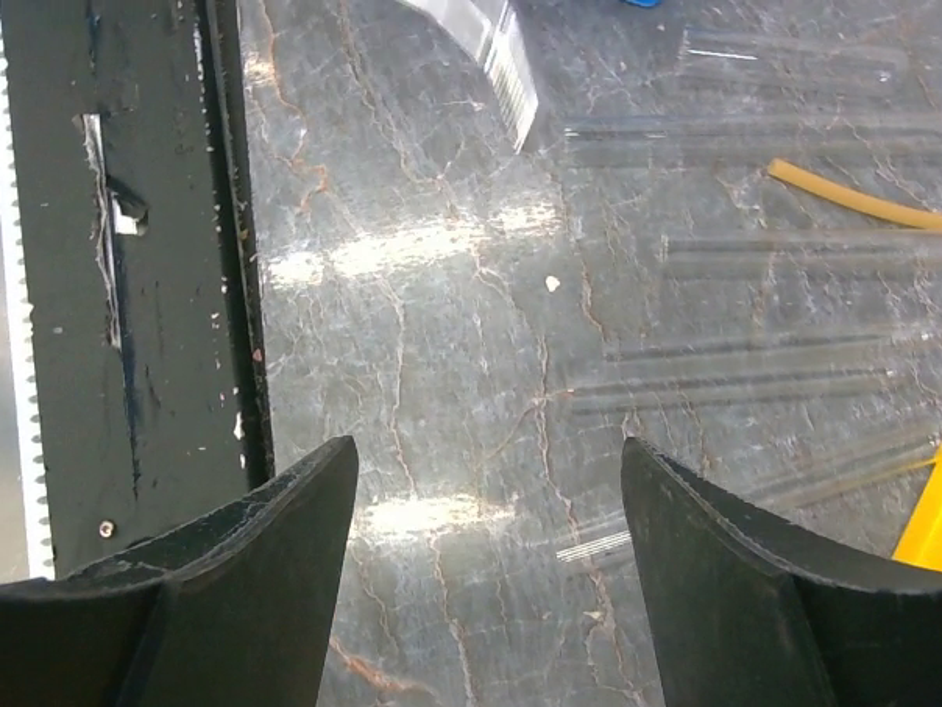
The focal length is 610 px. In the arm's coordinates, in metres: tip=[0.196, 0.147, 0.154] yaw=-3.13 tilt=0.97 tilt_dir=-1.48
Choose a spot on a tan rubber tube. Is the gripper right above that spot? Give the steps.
Tan rubber tube: at (850, 198)
Spot straight below the gripper: (524, 449)
Gap right in the image ≈ 0.151 m
Gap up in the image ≈ 0.114 m
Image right, in the arm's axes = (cos(yaw), sin(yaw)) = (cos(-3.13), sin(-3.13)) = (-1.000, -0.012)
Image up, in the arm's axes = (-sin(yaw), cos(yaw)) = (0.012, -1.000)
Move = gap right × image right + gap up × image up = 0.151 × (-1.000, -0.012) + 0.114 × (0.012, -1.000) = (-0.150, -0.116) m
Goal = tip + move = (0.196, 0.147) + (-0.150, -0.116) = (0.046, 0.031) m
Distance to move = √((-0.150)² + (-0.116)²) = 0.190 m
Lined up (within 0.02 m)? 0.190 ≥ 0.02, so no
